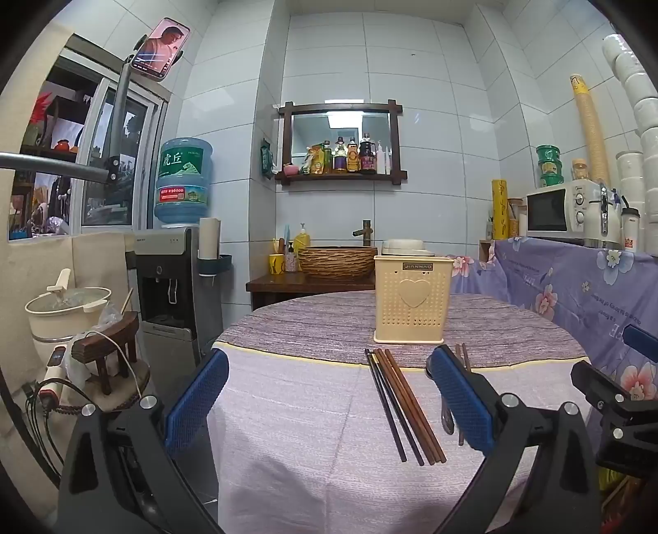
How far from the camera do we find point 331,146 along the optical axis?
4.532 feet

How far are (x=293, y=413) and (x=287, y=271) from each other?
1.162m

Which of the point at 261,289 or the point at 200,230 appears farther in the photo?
the point at 261,289

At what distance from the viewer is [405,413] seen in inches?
9.46

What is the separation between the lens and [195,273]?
0.923 m

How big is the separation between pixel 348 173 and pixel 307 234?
1.373 ft

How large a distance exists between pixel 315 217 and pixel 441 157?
0.891m

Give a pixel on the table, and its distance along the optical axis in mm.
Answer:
(296, 411), 254 mm

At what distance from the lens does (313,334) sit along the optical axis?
0.488 metres

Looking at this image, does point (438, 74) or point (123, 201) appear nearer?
point (123, 201)

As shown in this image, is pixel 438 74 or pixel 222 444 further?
pixel 438 74

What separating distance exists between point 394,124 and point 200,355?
5.360 ft

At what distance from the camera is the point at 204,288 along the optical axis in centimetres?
99.2

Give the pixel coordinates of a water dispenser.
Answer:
(169,288)

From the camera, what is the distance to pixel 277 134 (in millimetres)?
1382

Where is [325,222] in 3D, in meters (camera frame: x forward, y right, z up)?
(1.471, -0.024, 0.313)

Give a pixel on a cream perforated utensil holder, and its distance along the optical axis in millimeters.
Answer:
(412, 299), 420 millimeters

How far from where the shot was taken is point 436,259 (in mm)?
400

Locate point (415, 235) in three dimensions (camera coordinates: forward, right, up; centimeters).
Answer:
(143.6, 51.0, 24.3)

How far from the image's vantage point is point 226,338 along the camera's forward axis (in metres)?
0.452
